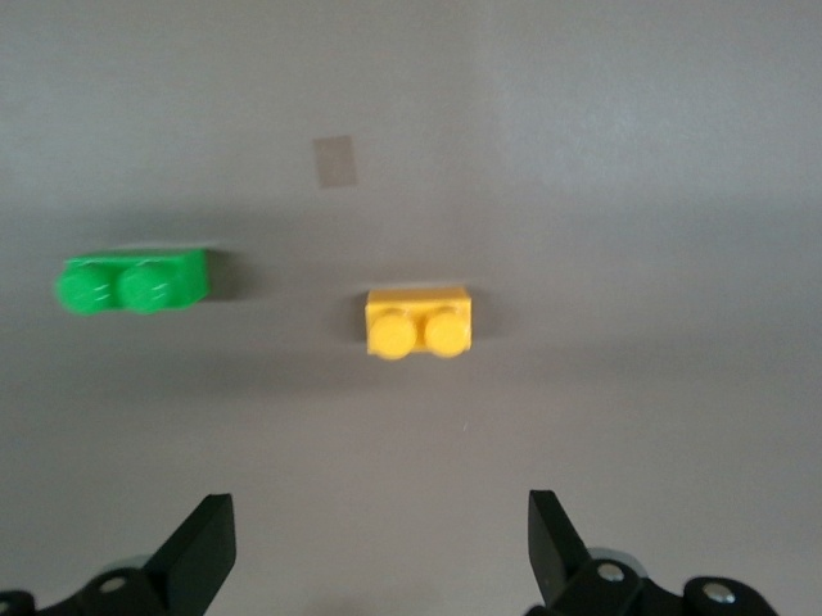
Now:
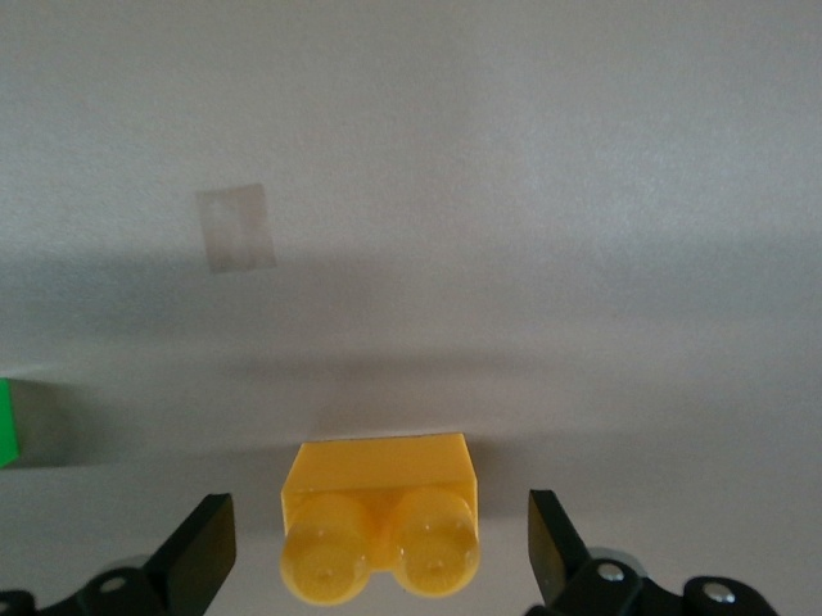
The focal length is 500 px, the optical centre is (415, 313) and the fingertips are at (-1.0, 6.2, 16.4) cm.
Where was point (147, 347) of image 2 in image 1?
[282, 232]
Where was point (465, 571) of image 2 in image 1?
[464, 338]
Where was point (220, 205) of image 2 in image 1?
[326, 147]
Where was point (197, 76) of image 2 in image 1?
[309, 68]
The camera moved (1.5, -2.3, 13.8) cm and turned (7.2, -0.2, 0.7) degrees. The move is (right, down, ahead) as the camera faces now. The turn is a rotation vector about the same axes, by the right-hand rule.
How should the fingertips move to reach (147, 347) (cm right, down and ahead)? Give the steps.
Same point in image 1: (282, 232)
Lens distortion: small
With the camera's turn undone = (282, 232) rotated by (-7.2, 0.2, -0.7) degrees = (285, 297)
Shift in x = 285 - 147 = 138 px
Pixels from centre = 285 - 415 = -130 px
Depth = (focal length * move right - pixels from centre * move ahead) / shift = (500 * 1.5 - (-130) * 13.8) / 138 = (750 - (-1794)) / 138 = 2544 / 138 = 18.4 cm
Right of the camera = (x - centre x) * depth / focal length = (147 - 415) * 18.4 / 500 = -9.9 cm
Down from the camera = (y - centre y) * depth / focal length = (347 - 313) * 18.4 / 500 = 1.3 cm
From the fingertips = (right, down, depth) - fingertips = (-9.9, 1.3, 18.4) - (-1.0, 6.2, 16.4) = (-8.9, -4.9, 2.0) cm
Would closing now pinch that exact spot? no
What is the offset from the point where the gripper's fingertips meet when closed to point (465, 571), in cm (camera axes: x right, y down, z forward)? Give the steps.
Same point in image 1: (464, 338)
Lens distortion: small
With the camera's turn undone = (464, 338) rotated by (-7.2, 0.2, -0.7) degrees = (467, 401)
Shift in y = 401 - 571 = -170 px
Pixels from centre = 401 - 313 = 88 px
Depth = (focal length * move down - pixels from centre * move ahead) / shift = (500 * (-2.3) - 88 * 13.8) / (-170) = (-1150 - 1214.4) / (-170) = -2364.4 / (-170) = 13.9 cm
Right of the camera = (x - centre x) * depth / focal length = (465 - 415) * 13.9 / 500 = 1.4 cm
Down from the camera = (y - centre y) * depth / focal length = (571 - 313) * 13.9 / 500 = 7.2 cm
From the fingertips = (right, down, depth) - fingertips = (1.4, 7.2, 13.9) - (-1.0, 6.2, 16.4) = (2.4, 1.0, -2.5) cm
Would closing now pinch that exact spot? maybe
